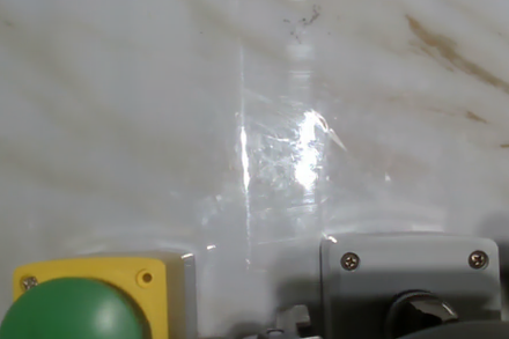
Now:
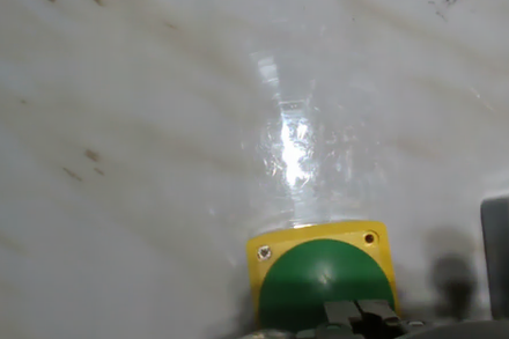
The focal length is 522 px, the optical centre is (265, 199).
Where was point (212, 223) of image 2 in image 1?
[31, 241]
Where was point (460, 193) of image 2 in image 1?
[299, 230]
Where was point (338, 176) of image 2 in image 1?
[171, 200]
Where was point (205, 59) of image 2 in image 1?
[41, 63]
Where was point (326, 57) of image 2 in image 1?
[170, 71]
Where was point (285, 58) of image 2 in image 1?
[126, 69]
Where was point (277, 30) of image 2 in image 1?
[120, 38]
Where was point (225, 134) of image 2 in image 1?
[54, 145]
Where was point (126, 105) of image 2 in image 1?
out of view
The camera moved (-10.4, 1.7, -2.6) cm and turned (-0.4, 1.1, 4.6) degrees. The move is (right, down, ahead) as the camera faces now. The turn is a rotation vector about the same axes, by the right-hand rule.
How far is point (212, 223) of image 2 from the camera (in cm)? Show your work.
Match in image 1: (31, 241)
Lens distortion: small
Corrected for the turn = (31, 241) rotated by (0.4, -1.1, -4.6) degrees = (23, 257)
Parallax in x = 23 - 212 = -189 px
Pixels from centre = 23 - 265 = -242 px
Depth = (focal length × move right - pixels from centre × move ahead) / parallax = (522 × (-10.4) - (-242) × (-2.6)) / (-189) = (-5428.8 - 629.2) / (-189) = -6058 / (-189) = 32.1 cm
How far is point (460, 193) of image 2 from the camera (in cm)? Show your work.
Match in image 1: (299, 230)
Lens distortion: small
Corrected for the turn = (299, 230) rotated by (0.4, -1.1, -4.6) degrees = (291, 224)
Parallax in x = 291 - 460 = -169 px
Pixels from centre = 291 - 265 = 26 px
Depth = (focal length × move right - pixels from centre × move ahead) / parallax = (522 × (-10.4) - 26 × (-2.6)) / (-169) = (-5428.8 - (-67.6)) / (-169) = -5361.2 / (-169) = 31.7 cm
